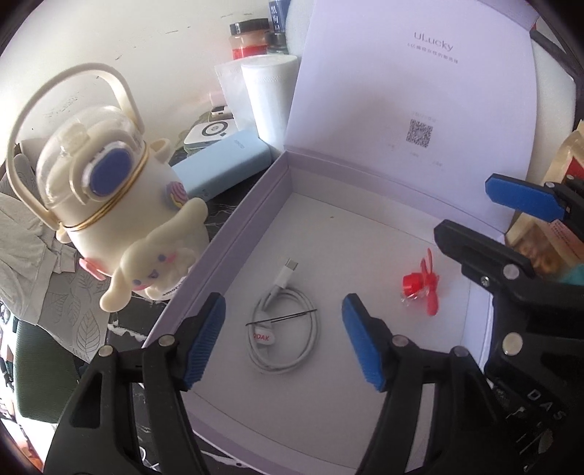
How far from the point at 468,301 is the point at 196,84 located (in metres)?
0.52

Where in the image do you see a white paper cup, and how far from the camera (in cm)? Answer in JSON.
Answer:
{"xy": [270, 98], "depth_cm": 19.6}

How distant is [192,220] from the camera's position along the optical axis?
0.12 m

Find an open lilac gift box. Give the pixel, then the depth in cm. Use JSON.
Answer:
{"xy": [233, 234], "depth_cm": 16.8}

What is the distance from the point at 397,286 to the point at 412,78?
17.4 cm

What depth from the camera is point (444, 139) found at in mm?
130

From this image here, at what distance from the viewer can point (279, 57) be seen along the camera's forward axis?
0.582 feet

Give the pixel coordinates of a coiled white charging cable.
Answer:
(283, 329)

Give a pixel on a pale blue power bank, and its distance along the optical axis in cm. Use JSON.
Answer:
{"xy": [222, 170], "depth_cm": 23.6}

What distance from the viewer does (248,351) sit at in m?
0.15

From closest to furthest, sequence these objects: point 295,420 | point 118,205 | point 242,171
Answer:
point 118,205, point 295,420, point 242,171

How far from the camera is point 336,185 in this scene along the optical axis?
0.654 feet

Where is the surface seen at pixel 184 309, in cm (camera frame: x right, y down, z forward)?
(-7.0, 5.3, 14.0)

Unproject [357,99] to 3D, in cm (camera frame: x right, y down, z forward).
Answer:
(5.8, -10.9, 15.0)

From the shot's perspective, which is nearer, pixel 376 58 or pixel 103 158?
pixel 103 158

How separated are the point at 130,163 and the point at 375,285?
0.635 feet

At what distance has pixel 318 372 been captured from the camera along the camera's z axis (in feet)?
0.47

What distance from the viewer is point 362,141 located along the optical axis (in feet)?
0.54

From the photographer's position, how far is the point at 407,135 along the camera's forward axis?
0.14m

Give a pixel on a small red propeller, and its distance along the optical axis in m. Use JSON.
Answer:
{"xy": [423, 283], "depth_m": 0.145}

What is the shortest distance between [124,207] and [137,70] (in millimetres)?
415

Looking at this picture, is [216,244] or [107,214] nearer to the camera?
[107,214]

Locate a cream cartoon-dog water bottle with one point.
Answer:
[109,204]
